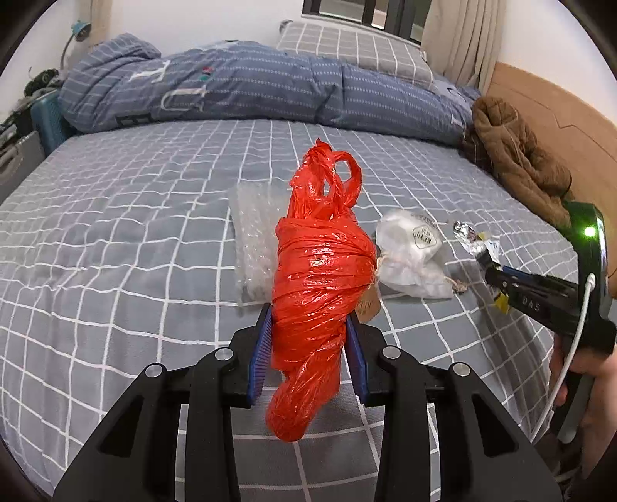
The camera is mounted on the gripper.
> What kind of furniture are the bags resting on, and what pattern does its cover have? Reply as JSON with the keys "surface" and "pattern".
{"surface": "bed", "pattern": "grid of pale lines"}
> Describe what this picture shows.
A black two-fingered gripper is around a shiny red plastic bag, with clear and white plastic bags behind it and a hand holding a black device at the right.
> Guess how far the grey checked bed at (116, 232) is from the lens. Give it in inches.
Looks like 8.4 in.
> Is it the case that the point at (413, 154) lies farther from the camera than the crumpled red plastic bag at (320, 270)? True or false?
True
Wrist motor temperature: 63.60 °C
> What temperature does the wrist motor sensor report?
63.60 °C
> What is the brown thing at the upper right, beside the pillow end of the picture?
It is a bunched-up, fluffy brown piece of fabric.
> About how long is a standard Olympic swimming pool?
50 metres
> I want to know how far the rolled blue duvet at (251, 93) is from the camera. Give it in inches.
Estimated at 20.9 in.
